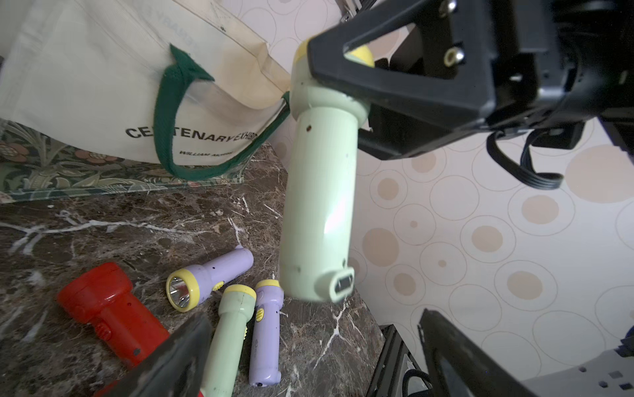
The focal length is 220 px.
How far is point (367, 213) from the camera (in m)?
0.66
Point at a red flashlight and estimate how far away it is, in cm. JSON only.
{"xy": [97, 299], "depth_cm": 19.4}
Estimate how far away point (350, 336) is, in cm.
46.6
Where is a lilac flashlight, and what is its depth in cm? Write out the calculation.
Pixel: (265, 375)
Opposite edges: (253, 332), (279, 333)
Span in pixels = √((279 − 253)² + (333 − 332)²) = 26 px
Actual span ≈ 3.4 cm
Depth = focal length × actual span ÷ span in pixels = 220 × 3.4 ÷ 26 = 28.8 cm
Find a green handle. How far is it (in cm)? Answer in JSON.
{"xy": [186, 70], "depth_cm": 17.0}
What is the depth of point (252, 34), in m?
0.39
